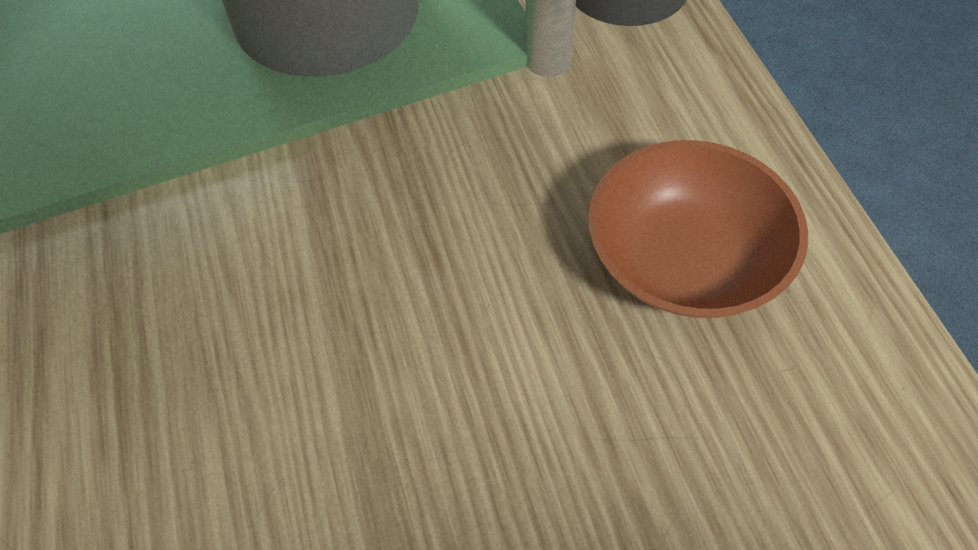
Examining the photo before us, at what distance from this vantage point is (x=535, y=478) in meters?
0.280

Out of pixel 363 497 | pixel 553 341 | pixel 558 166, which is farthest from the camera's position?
pixel 558 166

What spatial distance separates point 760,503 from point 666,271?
0.291 feet

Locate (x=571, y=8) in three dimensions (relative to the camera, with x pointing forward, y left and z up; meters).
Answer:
(0.350, -0.034, 0.110)

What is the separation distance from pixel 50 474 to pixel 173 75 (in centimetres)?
17.9

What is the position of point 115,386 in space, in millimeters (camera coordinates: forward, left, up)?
(302, 133, -40)

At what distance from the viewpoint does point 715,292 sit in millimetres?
311

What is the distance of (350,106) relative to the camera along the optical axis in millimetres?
361

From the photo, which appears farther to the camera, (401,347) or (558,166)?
(558,166)

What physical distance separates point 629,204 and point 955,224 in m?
1.308

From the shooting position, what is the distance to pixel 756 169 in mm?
318

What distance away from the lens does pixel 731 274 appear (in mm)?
315

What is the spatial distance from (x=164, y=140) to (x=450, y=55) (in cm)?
12.7

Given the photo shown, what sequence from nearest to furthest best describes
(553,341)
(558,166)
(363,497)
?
(363,497) < (553,341) < (558,166)

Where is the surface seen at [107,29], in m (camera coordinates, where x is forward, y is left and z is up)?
(0.391, 0.176, 0.113)

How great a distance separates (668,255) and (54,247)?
0.786 feet

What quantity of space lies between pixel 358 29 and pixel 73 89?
12.9 centimetres

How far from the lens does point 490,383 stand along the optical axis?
0.299m

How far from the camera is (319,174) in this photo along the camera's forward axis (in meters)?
0.351

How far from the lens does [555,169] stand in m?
0.349

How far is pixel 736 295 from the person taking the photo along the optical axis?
0.306 meters

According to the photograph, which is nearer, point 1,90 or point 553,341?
point 553,341
